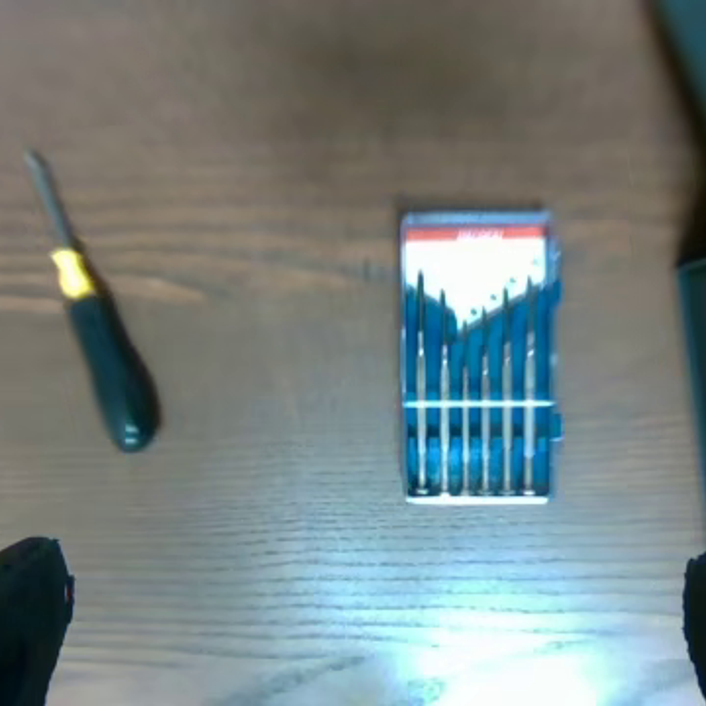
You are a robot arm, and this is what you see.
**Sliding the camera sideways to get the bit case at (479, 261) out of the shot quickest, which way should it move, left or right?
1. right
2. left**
2

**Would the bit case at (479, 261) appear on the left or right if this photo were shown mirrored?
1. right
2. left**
2

